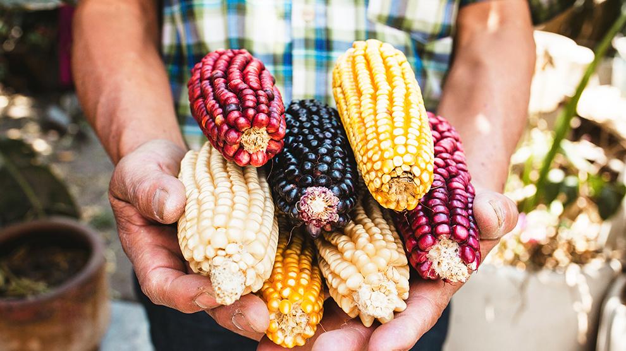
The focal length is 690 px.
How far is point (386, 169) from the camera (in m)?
0.440
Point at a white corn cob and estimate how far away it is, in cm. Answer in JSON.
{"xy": [226, 223], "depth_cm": 43.9}
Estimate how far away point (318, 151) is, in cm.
46.7
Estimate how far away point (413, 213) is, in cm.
46.7
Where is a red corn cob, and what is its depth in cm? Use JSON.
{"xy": [444, 214], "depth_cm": 46.0}
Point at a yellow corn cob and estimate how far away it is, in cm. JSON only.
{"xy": [384, 122], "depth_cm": 46.6}
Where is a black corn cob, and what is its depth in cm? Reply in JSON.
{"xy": [315, 169], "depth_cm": 45.5}
